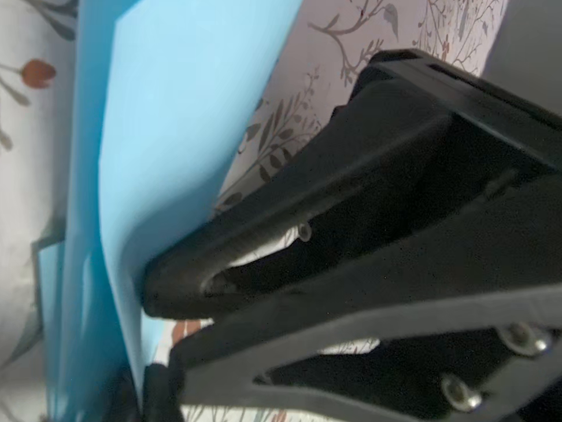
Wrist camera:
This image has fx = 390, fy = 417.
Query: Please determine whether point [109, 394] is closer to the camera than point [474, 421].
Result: yep
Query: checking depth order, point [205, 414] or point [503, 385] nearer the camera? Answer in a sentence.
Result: Point [503, 385] is closer.
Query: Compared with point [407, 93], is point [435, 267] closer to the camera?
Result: yep
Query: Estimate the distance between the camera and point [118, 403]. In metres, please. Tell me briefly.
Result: About 0.076 m.
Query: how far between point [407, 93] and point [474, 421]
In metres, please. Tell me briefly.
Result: roughly 0.070 m
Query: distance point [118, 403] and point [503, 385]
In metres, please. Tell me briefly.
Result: Roughly 0.077 m.
